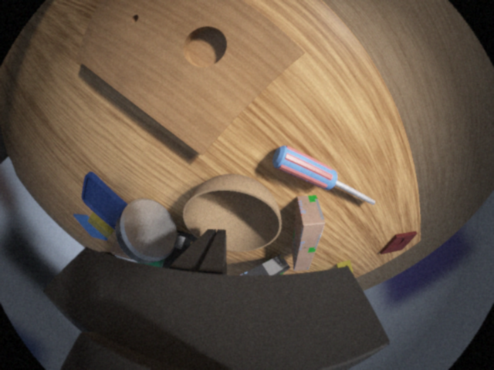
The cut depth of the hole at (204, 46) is 1.0 cm.
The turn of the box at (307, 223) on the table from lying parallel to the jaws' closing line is 83°.
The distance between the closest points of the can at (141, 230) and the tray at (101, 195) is 3.2 cm.
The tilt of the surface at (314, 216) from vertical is 0°.
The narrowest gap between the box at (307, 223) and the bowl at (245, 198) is 2.4 cm.
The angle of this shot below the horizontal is 52°.
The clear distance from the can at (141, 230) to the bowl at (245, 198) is 5.6 cm.
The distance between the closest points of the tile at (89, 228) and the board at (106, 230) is 2.3 cm.
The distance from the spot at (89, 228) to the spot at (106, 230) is 13.5 cm.
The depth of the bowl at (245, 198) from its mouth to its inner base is 4.3 cm.
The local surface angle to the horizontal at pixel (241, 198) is 0°.
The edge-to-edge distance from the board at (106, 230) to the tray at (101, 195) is 1.4 cm.
